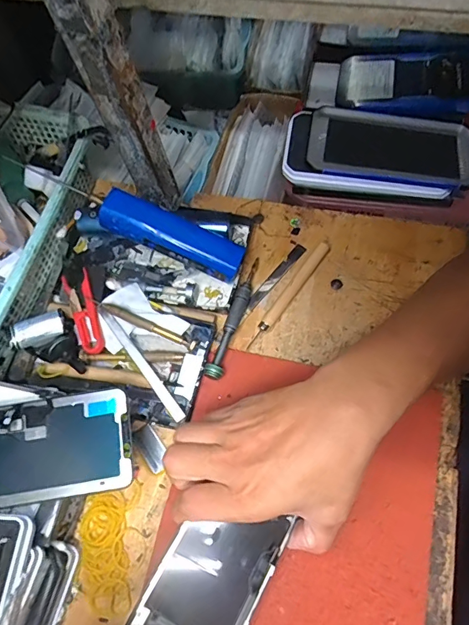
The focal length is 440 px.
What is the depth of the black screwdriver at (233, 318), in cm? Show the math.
Opposite edges: (256, 258), (211, 379)
True size parallel to the image plane ~ 12.0 cm
Size in pixels = sqrt((256 - 211)**2 + (379 - 258)**2) = 129 px
Depth = focal length * true size / size in pixels = 440 * 12.0 / 129 = 40.9 cm
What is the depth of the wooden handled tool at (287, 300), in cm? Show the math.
Opposite edges: (327, 243), (248, 347)
True size parallel to the image plane ~ 12.4 cm
Size in pixels = sqrt((327 - 248)**2 + (347 - 243)**2) = 131 px
Depth = focal length * true size / size in pixels = 440 * 12.4 / 131 = 41.6 cm
